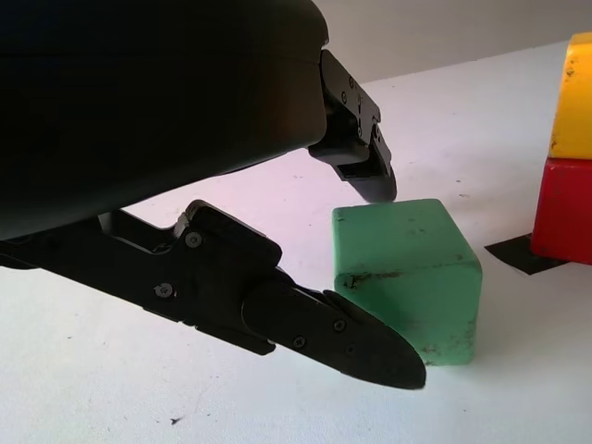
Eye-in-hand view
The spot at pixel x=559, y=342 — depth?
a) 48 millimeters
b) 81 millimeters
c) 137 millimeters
c
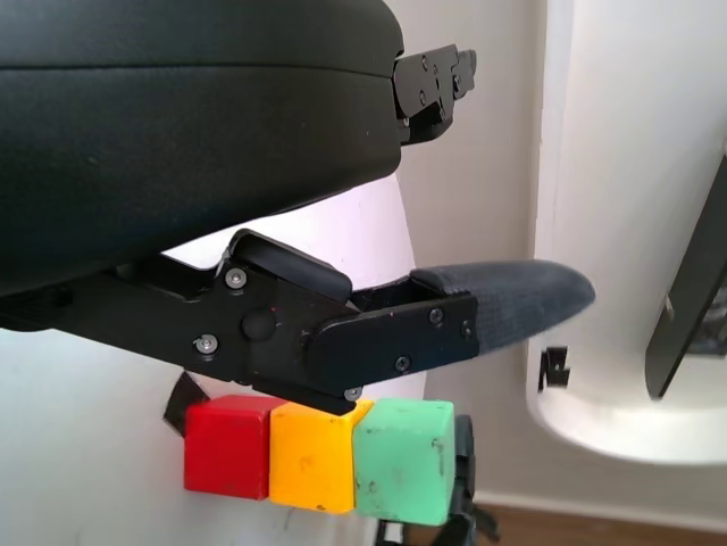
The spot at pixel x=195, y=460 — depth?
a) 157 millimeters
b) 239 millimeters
b
